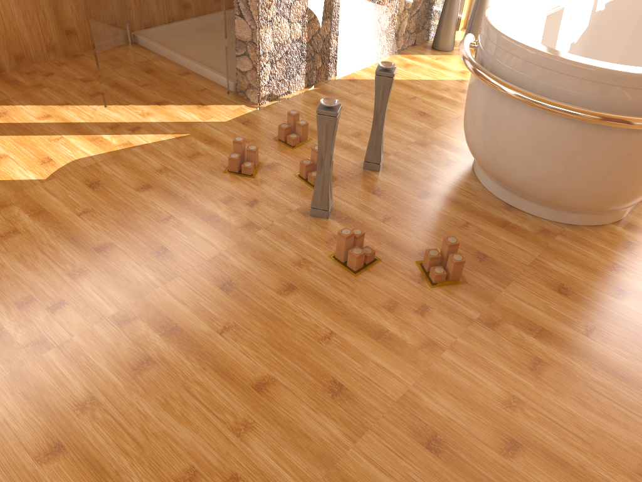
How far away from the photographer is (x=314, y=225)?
2.17 meters

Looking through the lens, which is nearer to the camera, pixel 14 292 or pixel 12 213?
pixel 14 292

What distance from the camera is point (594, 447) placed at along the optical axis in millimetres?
1490

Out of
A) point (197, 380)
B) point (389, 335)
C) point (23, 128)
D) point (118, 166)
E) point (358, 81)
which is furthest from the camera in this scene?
point (358, 81)

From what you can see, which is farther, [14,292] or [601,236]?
[601,236]

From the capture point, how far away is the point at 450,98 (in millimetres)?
3171

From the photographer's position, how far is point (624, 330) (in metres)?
1.84

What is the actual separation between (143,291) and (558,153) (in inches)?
59.8

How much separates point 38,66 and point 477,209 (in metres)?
2.55

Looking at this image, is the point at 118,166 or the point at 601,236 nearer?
the point at 601,236

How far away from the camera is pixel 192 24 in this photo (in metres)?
3.78

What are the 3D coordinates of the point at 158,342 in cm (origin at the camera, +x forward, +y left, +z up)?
(167, 49, -31)

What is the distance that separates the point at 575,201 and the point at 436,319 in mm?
773

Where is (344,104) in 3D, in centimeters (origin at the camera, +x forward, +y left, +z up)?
(303, -13, 74)

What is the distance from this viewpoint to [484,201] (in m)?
2.38

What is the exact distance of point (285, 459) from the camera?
1.41 m

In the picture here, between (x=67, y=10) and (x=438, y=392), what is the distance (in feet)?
9.70

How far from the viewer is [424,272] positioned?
1991 millimetres

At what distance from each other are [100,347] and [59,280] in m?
0.35

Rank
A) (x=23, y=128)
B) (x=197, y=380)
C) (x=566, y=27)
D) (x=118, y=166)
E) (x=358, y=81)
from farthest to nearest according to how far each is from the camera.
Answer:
(x=358, y=81) → (x=566, y=27) → (x=23, y=128) → (x=118, y=166) → (x=197, y=380)

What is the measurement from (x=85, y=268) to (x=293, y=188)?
887 millimetres

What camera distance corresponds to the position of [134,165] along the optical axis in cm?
242

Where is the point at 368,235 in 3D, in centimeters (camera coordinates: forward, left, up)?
(215, -19, 2)
